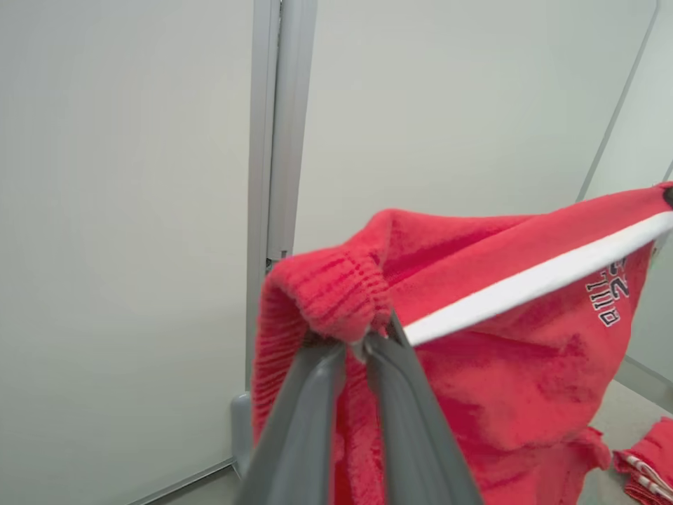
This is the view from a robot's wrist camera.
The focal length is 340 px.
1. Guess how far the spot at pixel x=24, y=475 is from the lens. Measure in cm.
44.2
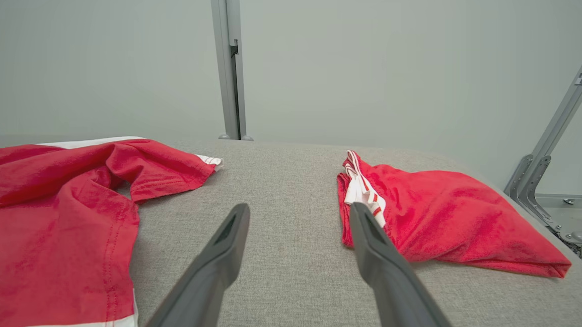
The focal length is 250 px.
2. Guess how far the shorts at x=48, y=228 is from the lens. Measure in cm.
20.5
